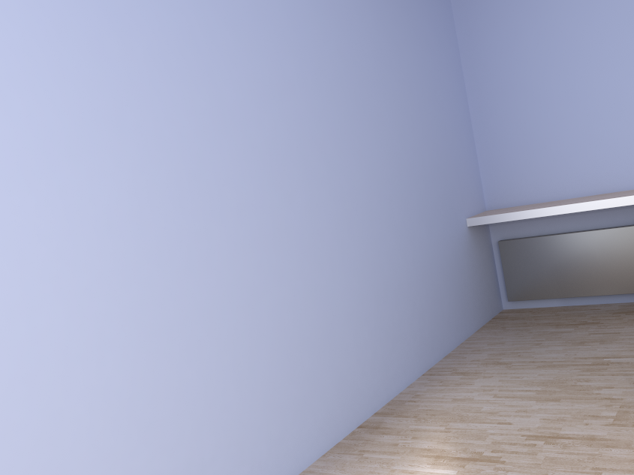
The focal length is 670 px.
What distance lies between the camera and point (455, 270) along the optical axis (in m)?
4.82

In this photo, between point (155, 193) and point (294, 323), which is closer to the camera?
point (155, 193)

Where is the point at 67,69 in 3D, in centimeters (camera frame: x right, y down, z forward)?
(-86, -58, 231)

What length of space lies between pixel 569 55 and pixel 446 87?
3.03 feet

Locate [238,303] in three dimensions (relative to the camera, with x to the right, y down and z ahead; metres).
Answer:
(-0.34, 0.29, 2.88)

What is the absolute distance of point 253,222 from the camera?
119 inches

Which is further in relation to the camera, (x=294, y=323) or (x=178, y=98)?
(x=294, y=323)

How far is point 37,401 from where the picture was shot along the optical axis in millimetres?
2072

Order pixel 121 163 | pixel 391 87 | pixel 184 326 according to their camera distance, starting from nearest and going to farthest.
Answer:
pixel 121 163, pixel 184 326, pixel 391 87

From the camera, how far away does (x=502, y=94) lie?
524 cm

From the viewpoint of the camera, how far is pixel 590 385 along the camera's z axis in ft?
11.4

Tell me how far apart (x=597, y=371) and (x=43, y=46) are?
3155mm

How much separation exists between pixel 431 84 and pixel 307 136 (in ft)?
5.70

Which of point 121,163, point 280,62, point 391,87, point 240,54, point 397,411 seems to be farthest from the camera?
point 391,87

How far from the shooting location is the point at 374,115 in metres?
4.07

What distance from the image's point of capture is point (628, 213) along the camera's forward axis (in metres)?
4.88

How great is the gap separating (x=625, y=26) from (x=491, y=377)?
2704 mm

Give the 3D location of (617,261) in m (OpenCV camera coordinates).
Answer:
(2.23, 0.18, 4.90)

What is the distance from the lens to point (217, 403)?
8.87ft

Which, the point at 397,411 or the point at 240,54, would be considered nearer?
the point at 240,54

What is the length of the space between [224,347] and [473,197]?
3.08 meters

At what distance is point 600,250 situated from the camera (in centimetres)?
495

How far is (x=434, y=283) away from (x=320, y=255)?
4.42ft
